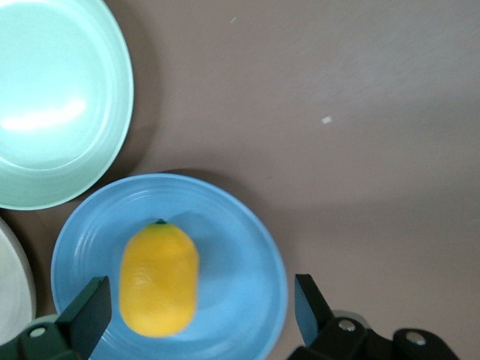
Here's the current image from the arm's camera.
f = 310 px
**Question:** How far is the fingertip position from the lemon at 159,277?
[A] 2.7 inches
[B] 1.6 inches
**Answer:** A

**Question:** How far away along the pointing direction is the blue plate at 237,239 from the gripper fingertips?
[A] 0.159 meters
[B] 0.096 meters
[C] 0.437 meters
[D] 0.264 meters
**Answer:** B

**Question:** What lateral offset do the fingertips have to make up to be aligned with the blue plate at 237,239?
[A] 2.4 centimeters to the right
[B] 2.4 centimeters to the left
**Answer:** A

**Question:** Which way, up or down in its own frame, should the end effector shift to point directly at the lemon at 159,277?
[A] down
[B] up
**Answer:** A

